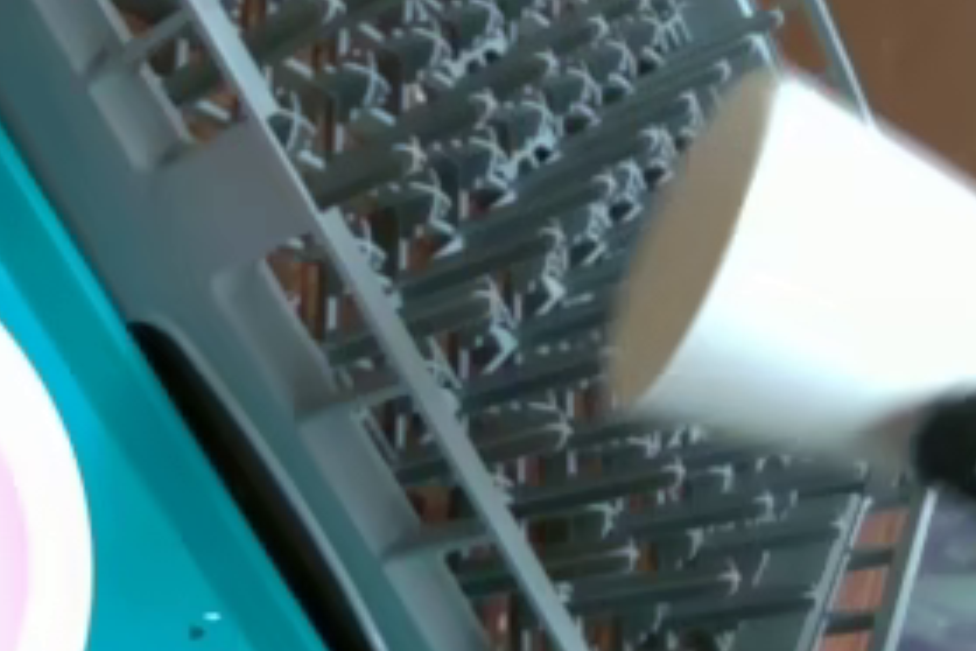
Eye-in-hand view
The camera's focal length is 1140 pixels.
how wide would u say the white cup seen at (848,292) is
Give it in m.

0.074

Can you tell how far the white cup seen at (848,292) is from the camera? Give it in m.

0.219

